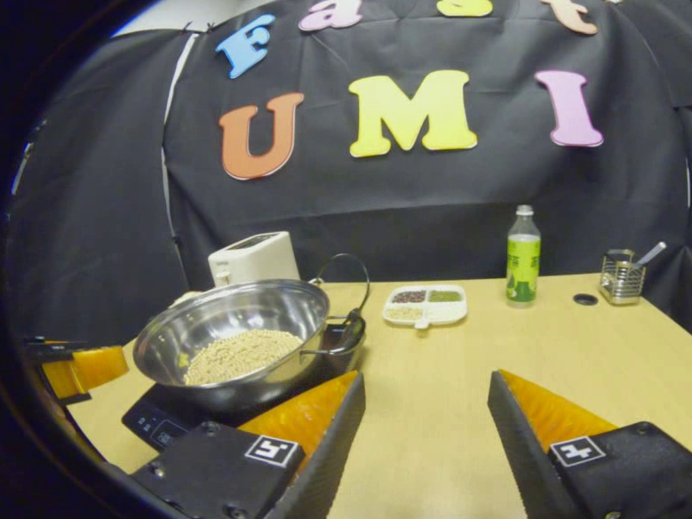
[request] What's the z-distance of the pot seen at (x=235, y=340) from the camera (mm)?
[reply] 422mm
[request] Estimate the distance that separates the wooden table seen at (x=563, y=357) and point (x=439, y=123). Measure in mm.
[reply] 720mm
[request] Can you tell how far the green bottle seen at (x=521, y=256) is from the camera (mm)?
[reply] 436mm
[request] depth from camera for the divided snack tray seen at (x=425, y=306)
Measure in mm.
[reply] 526mm
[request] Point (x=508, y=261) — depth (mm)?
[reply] 472mm
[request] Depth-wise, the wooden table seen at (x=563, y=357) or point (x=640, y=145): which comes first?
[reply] The wooden table seen at (x=563, y=357)
